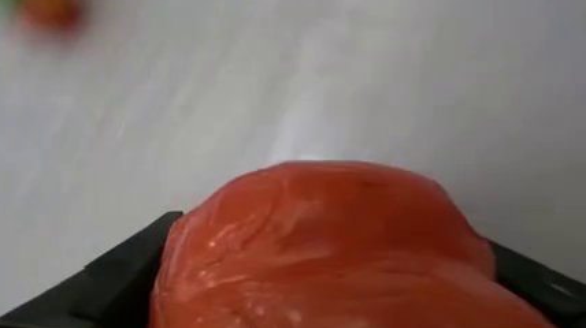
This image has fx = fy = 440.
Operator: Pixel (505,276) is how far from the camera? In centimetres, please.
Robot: 8 centimetres
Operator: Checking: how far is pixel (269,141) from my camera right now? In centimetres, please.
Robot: 15 centimetres
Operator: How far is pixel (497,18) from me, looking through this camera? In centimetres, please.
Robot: 14 centimetres
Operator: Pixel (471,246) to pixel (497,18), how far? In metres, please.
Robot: 0.09 metres
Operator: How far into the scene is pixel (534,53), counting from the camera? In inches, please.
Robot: 5 inches
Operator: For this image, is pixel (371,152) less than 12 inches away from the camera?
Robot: Yes
